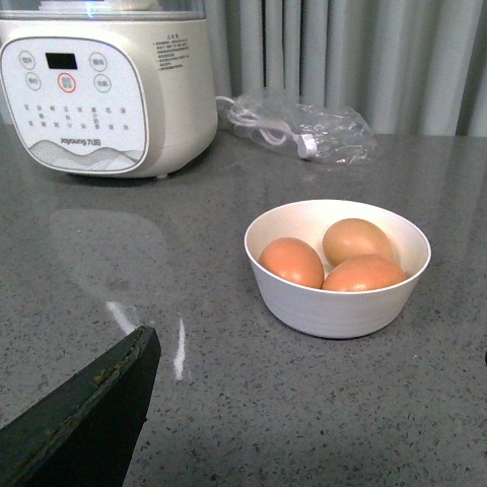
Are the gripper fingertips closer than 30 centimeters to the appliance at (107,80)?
No

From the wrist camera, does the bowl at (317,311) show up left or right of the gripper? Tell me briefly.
Going by the photo, right.

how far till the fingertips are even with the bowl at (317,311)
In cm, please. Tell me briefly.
Around 10.4 centimeters to go.

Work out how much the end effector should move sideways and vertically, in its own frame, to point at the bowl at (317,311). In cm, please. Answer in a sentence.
Move the gripper 1.1 centimeters right and 7.6 centimeters down.

